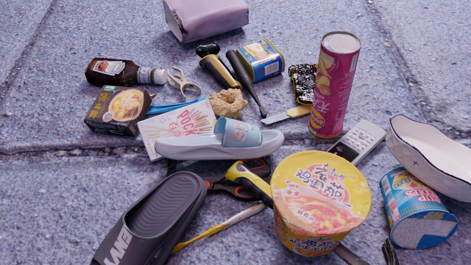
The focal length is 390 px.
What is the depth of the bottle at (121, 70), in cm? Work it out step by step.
Edge pixels: (85, 71), (167, 74)
True span across the line of sight ≈ 20.3 cm
Span in pixels = √((167 - 85)² + (74 - 71)²) = 82 px
Depth = focal length × true span / span in pixels = 390 × 20.3 / 82 = 96.5 cm
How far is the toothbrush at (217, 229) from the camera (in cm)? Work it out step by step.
Edge pixels: (171, 252), (265, 205)
True span across the line of sight ≈ 18.1 cm
Span in pixels = √((265 - 171)² + (252 - 205)²) = 105 px
Depth = focal length × true span / span in pixels = 390 × 18.1 / 105 = 67.2 cm
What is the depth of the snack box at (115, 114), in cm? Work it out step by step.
Edge pixels: (84, 122), (155, 95)
True span across the line of sight ≈ 16.7 cm
Span in pixels = √((155 - 84)² + (122 - 95)²) = 76 px
Depth = focal length × true span / span in pixels = 390 × 16.7 / 76 = 85.7 cm
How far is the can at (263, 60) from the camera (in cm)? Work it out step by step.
Edge pixels: (243, 66), (280, 52)
True span across the line of sight ≈ 9.7 cm
Span in pixels = √((280 - 243)² + (66 - 52)²) = 40 px
Depth = focal length × true span / span in pixels = 390 × 9.7 / 40 = 94.6 cm
